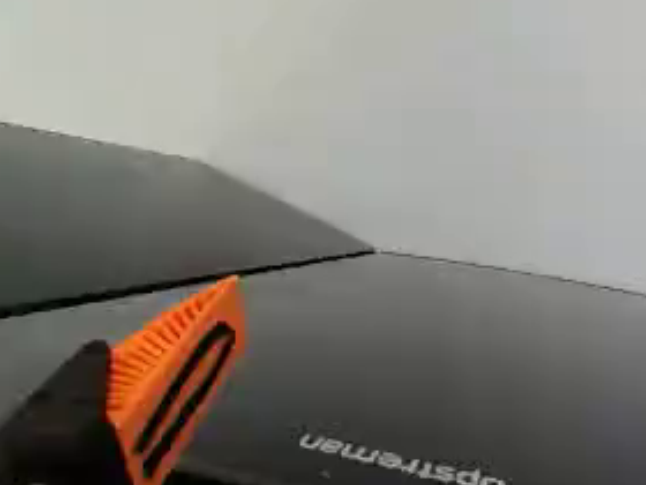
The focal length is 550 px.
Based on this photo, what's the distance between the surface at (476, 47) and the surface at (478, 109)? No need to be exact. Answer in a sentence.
The distance is about 114 millimeters.
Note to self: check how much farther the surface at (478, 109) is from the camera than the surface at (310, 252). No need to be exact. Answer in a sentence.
The surface at (478, 109) is farther by 192 millimeters.
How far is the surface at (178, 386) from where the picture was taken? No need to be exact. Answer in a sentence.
That's 162 millimeters.
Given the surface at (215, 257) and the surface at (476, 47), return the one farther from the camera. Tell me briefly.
The surface at (476, 47), I'd say.
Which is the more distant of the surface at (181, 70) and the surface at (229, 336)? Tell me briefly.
Farther: the surface at (181, 70)
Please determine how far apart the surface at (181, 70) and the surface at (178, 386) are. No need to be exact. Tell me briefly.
~1087 millimeters
